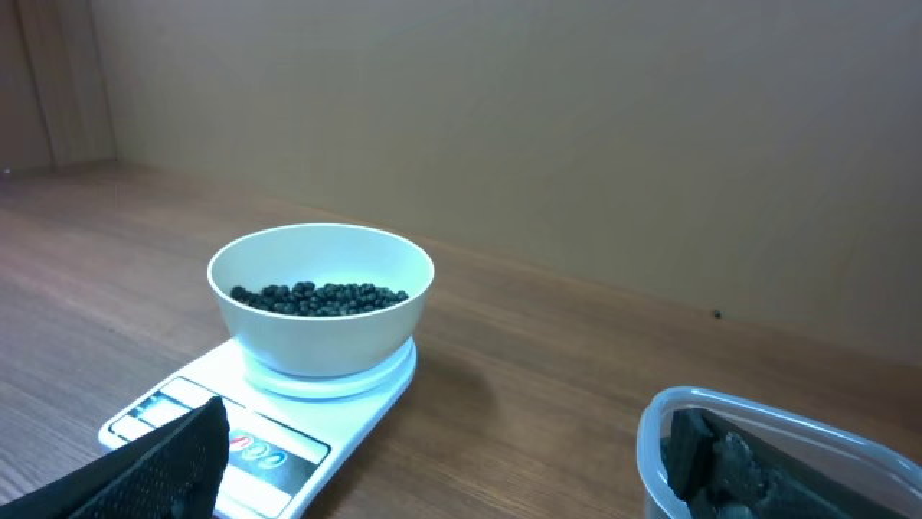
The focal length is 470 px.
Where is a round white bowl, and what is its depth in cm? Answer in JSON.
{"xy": [321, 253], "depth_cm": 43.4}
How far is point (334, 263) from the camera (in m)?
0.439
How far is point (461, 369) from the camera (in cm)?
42.4
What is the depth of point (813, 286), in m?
0.522
